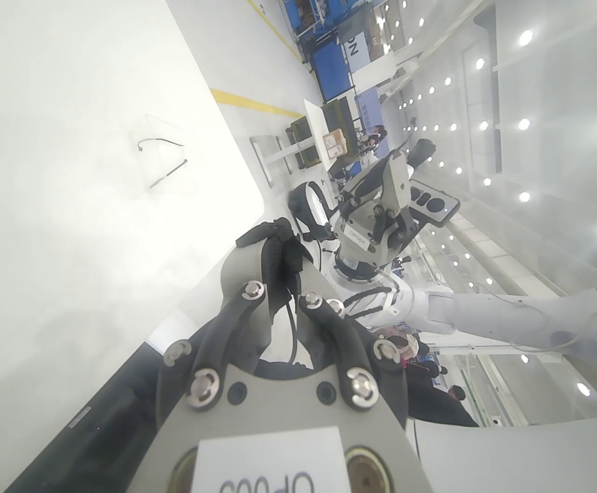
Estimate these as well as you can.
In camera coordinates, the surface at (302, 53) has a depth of 4.45 meters.
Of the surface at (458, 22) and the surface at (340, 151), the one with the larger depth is the surface at (458, 22).
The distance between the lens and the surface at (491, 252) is 4.79 meters.
